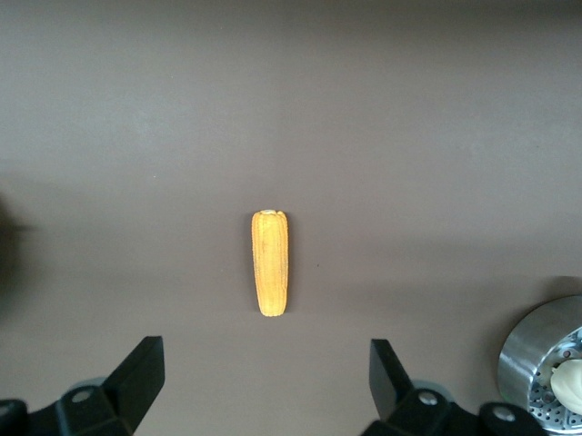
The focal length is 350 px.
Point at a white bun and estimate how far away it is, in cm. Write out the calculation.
Pixel: (567, 381)
Edges: (566, 361), (566, 407)
Size in pixels = 407 − 361 = 46 px
True size ≈ 6.5 cm
Distance from the camera = focal length × true size ÷ size in pixels = 350 × 6.5 ÷ 46 = 49.5 cm
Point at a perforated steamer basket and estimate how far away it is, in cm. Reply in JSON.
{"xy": [537, 350], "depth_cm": 47.8}
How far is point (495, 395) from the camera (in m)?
0.556
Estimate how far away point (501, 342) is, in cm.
54.3
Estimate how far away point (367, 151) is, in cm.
51.0
